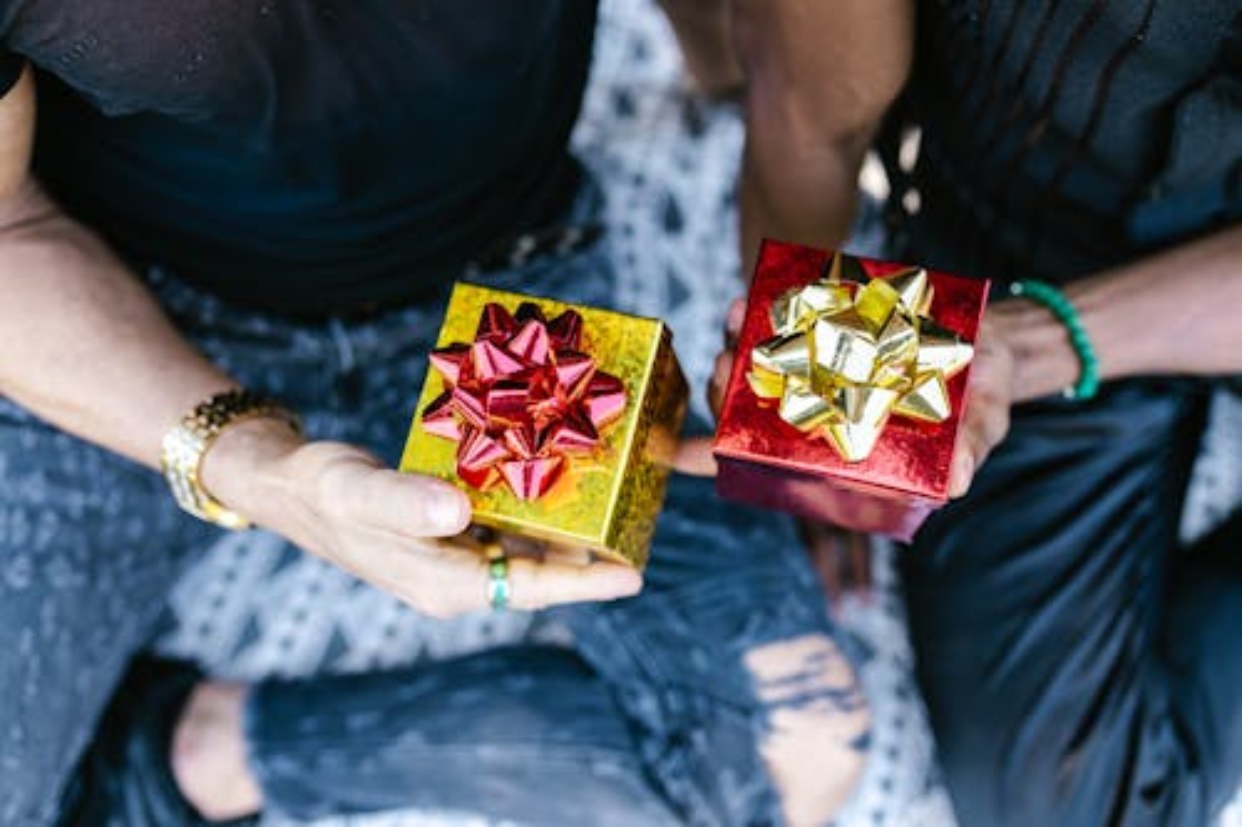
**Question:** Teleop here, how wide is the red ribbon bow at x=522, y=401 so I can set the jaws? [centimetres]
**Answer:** 8.8 centimetres

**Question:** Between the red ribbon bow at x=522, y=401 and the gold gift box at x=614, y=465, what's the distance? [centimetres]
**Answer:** 5.8 centimetres

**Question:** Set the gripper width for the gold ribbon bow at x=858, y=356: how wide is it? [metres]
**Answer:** 0.096 metres

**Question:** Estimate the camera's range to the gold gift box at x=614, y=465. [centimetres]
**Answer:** 84.8 centimetres

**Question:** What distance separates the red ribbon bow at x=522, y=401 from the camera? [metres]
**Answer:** 0.818 metres

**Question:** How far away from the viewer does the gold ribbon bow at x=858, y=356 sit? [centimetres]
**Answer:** 80.0 centimetres

